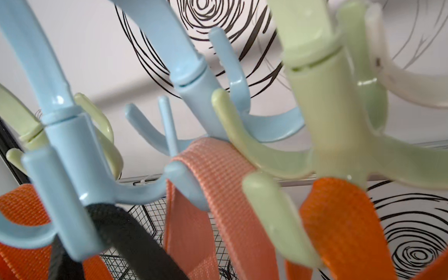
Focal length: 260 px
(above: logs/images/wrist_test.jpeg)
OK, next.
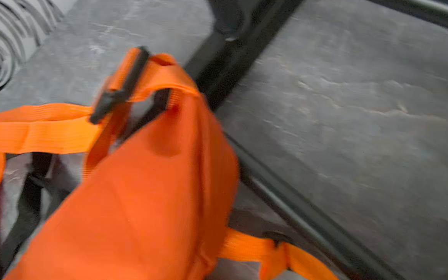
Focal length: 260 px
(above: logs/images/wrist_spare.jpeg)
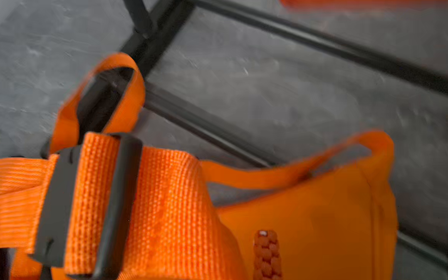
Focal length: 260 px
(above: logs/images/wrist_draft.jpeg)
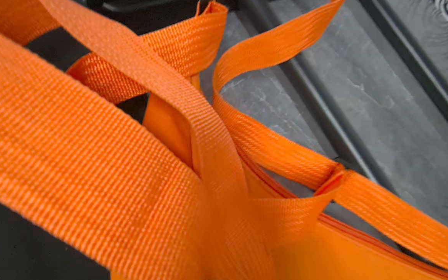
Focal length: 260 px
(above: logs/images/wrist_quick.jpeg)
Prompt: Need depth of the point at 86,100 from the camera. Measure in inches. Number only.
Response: 3.1

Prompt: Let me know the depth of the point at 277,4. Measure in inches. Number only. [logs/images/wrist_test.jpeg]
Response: 2.5

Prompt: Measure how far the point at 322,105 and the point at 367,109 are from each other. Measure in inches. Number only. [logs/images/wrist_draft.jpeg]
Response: 1.9

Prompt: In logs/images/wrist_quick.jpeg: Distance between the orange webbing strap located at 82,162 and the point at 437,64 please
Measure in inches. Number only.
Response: 17.2

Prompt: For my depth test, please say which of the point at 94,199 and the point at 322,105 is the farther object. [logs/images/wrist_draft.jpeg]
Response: point at 322,105

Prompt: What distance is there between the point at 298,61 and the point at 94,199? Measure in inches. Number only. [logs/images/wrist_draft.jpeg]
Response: 12.4

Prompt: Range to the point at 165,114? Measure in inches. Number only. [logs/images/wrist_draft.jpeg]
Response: 11.7

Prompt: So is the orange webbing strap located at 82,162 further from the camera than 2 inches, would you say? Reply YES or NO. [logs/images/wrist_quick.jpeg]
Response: YES

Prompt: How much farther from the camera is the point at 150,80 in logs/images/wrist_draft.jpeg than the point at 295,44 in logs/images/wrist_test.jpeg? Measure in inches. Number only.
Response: 11.1

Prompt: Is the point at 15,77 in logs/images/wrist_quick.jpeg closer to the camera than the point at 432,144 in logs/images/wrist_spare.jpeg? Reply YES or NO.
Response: YES

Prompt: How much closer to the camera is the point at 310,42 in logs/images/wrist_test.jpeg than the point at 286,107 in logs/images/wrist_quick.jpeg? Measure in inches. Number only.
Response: 6.2

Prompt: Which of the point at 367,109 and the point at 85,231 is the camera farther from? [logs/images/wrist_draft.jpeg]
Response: point at 367,109

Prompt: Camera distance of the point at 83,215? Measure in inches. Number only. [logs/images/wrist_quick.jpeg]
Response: 2.6

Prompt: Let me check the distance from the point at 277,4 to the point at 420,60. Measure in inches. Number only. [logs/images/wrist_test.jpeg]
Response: 13.2

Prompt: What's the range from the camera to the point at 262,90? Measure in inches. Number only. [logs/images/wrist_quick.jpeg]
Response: 8.6

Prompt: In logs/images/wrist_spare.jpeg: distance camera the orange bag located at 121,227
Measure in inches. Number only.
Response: 5.6

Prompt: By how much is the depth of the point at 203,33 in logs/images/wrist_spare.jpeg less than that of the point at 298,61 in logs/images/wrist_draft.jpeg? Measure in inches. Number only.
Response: 2.6

